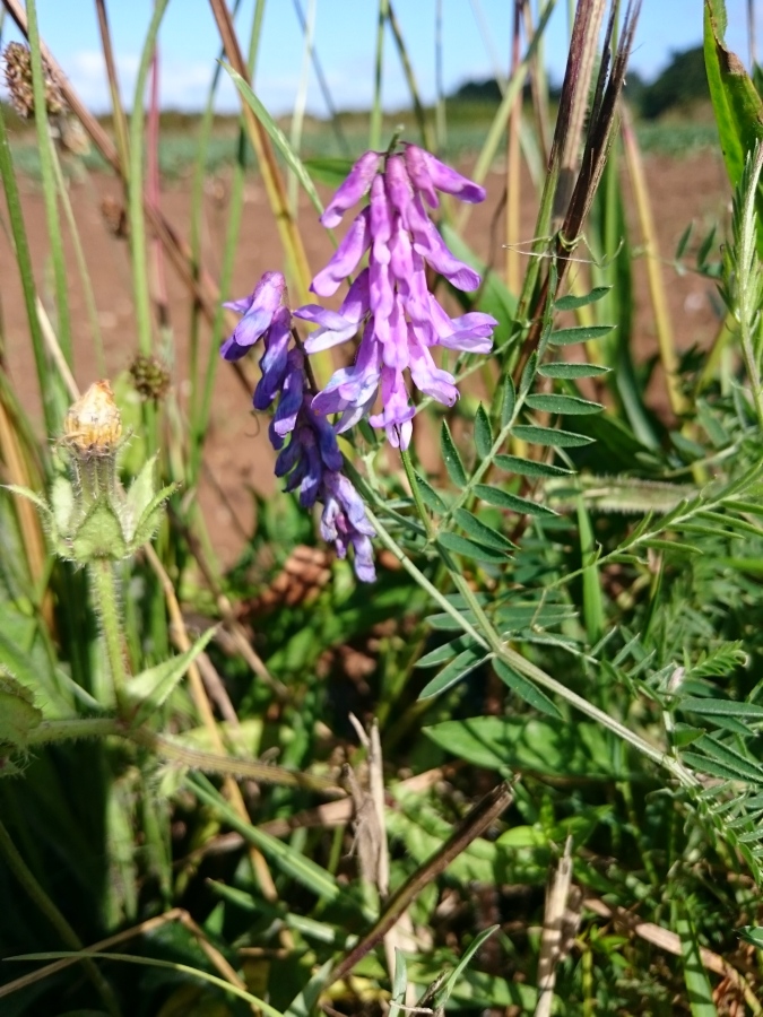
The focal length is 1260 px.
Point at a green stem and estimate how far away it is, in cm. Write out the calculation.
Pixel: (176, 753)
Edges: (41, 723), (341, 789)
Apparent size = √((341 − 41)² + (789 − 723)²) = 307 px
Actual size ≈ 6.1 cm
Depth = focal length × actual size / apparent size = 1260 × 6.1 / 307 = 25.0 cm
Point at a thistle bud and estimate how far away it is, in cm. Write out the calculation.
Pixel: (100, 487)
Edges: (93, 385), (104, 557)
Apparent size = √((104 − 93)² + (557 − 385)²) = 172 px
Actual size ≈ 3.1 cm
Depth = focal length × actual size / apparent size = 1260 × 3.1 / 172 = 22.7 cm
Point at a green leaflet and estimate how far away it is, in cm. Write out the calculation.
Pixel: (551, 436)
Edges: (513, 431), (592, 441)
Apparent size = √((592 − 513)² + (441 − 431)²) = 80 px
Actual size ≈ 1.4 cm
Depth = focal length × actual size / apparent size = 1260 × 1.4 / 80 = 22.1 cm
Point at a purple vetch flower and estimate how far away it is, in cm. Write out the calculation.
Pixel: (302, 415)
Edges: (266, 272), (358, 577)
Apparent size = √((358 − 266)² + (577 − 272)²) = 319 px
Actual size ≈ 5.5 cm
Depth = focal length × actual size / apparent size = 1260 × 5.5 / 319 = 21.7 cm
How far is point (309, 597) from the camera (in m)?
0.335
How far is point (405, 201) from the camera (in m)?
0.194
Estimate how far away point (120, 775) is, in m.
0.282
